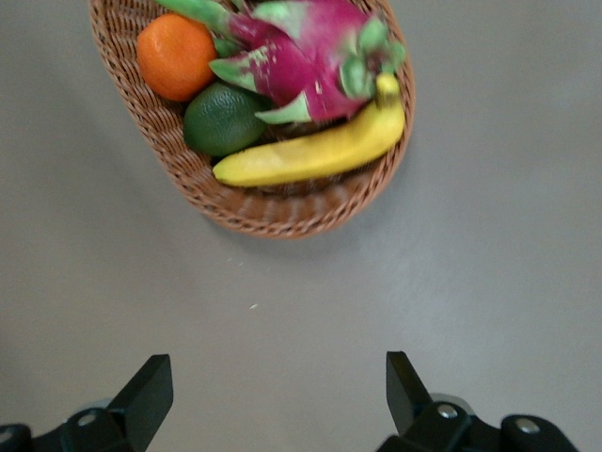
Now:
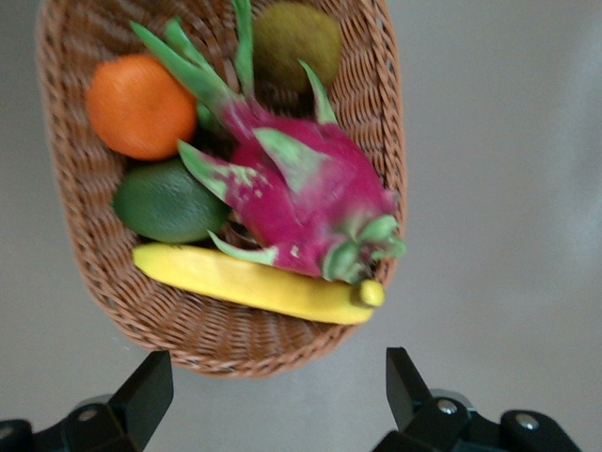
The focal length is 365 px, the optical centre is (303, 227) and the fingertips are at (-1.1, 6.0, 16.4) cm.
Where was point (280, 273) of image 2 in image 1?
[324, 133]
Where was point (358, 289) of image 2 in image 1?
[377, 91]
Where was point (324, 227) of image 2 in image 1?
[329, 54]
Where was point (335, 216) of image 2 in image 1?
[334, 41]
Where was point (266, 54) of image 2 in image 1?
out of view
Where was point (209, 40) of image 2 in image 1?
out of view
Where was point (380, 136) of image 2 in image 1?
out of view
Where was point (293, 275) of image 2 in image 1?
[334, 127]
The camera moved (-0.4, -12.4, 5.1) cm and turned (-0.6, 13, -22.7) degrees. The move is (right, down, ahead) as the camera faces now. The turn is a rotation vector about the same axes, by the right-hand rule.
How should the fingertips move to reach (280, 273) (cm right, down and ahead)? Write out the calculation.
In image 1: (324, 133)
Lens distortion: small
With the camera's turn undone = (324, 133) rotated by (0.6, -13, 22.7) degrees = (279, 128)
Disparity in y = 128 − 273 = -145 px
Pixels from centre = 128 − 227 = -99 px
Depth = (focal length × move down − pixels from centre × move ahead) ÷ disparity = (365 × (-12.4) − (-99) × 5.1) ÷ (-145) = (-4526 − (-504.9)) ÷ (-145) = -4021.1 ÷ (-145) = 27.7 cm
Right of the camera = (x − centre x) × depth ÷ focal length = (280 − 303) × 27.7 ÷ 365 = -1.7 cm
Down from the camera = (y − centre y) × depth ÷ focal length = (273 − 227) × 27.7 ÷ 365 = 3.5 cm
Offset = (right, down, depth) − fingertips = (-1.7, 3.5, 27.7) − (-1.1, 6.0, 16.4) = (-0.6, -2.5, 11.3) cm
Between the fingers? no
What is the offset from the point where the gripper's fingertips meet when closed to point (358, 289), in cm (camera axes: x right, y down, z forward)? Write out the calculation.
In image 1: (377, 91)
Lens distortion: small
With the camera's turn undone = (377, 91) rotated by (0.6, -13, 22.7) degrees = (341, 114)
Disparity in y = 114 − 289 = -175 px
Pixels from centre = 114 − 227 = -113 px
Depth = (focal length × move down − pixels from centre × move ahead) ÷ disparity = (365 × (-12.4) − (-113) × 5.1) ÷ (-175) = (-4526 − (-576.3)) ÷ (-175) = -3949.7 ÷ (-175) = 22.6 cm
Right of the camera = (x − centre x) × depth ÷ focal length = (358 − 303) × 22.6 ÷ 365 = 3.4 cm
Down from the camera = (y − centre y) × depth ÷ focal length = (289 − 227) × 22.6 ÷ 365 = 3.8 cm
Offset = (right, down, depth) − fingertips = (3.4, 3.8, 22.6) − (-1.1, 6.0, 16.4) = (4.5, -2.2, 6.2) cm
Between the fingers? no
